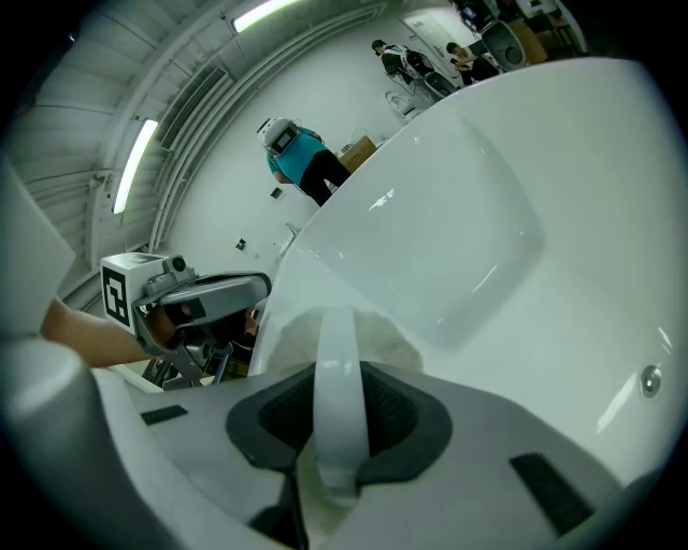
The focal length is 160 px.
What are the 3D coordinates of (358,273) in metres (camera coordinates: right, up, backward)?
(0.036, 0.028, -0.434)

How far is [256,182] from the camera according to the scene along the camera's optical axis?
2209 millimetres

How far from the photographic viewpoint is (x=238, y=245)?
2.61 meters

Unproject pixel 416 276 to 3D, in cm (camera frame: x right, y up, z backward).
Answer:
(19.3, 2.0, -41.7)

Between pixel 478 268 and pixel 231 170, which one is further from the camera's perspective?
pixel 231 170

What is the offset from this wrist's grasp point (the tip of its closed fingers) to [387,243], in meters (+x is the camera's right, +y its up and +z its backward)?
(0.118, 0.159, -0.302)

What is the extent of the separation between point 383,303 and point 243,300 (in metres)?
0.36

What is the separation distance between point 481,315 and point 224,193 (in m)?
3.41

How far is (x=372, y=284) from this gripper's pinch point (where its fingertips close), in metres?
0.34

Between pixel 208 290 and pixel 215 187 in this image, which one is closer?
pixel 208 290

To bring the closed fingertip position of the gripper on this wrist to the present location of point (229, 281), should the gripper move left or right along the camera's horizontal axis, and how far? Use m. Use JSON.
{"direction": "left", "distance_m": 0.099}

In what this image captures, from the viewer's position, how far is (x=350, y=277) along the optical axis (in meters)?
0.44

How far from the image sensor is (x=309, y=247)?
42.0 centimetres

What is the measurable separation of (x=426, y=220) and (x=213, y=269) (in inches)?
144.06

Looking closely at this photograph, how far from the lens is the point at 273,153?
3.759 ft

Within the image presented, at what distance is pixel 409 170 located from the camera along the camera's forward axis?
348 mm

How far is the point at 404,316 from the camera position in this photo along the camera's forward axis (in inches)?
16.93

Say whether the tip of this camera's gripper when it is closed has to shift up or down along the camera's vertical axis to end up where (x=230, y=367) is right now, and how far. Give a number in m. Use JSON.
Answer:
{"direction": "down", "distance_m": 0.819}

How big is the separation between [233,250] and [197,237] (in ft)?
2.64

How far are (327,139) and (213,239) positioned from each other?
262.3 cm

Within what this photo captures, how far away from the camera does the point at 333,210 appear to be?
1.277 ft

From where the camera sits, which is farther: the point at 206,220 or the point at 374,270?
the point at 206,220

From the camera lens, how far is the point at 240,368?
1.44 meters

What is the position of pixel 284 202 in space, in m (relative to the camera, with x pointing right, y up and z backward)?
(-1.010, 1.361, -2.455)

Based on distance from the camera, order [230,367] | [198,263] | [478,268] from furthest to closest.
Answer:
1. [198,263]
2. [230,367]
3. [478,268]

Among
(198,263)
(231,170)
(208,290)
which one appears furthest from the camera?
(198,263)

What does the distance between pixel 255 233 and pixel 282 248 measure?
60.7 cm
